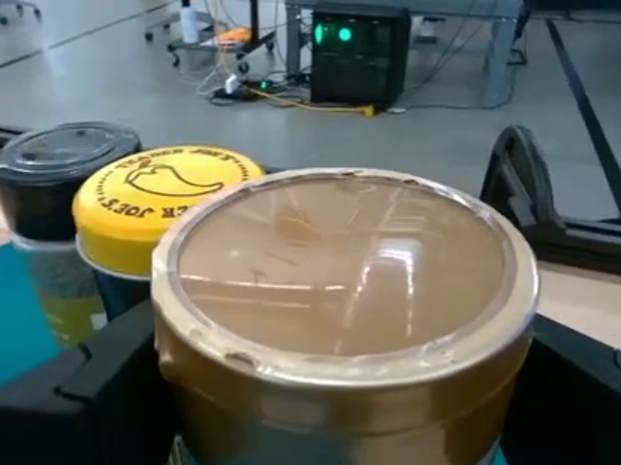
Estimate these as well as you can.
the small jar near <41, 166> position wrt fingertips (millimetres): left by 80; up by 23; forward by 39
